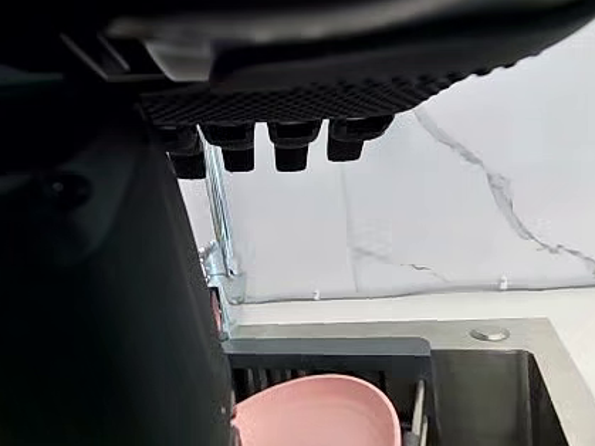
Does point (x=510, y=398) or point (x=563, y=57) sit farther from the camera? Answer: point (x=563, y=57)
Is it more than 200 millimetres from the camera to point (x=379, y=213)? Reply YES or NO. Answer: YES
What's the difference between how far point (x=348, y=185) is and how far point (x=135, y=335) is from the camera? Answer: ~475 millimetres
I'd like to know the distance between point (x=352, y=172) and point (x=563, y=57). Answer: ~229 millimetres
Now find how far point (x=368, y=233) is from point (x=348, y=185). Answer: ~64 millimetres
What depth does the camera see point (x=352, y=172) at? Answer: ~523 millimetres
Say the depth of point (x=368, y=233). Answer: ~528 millimetres
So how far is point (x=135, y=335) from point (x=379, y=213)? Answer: ~484 millimetres
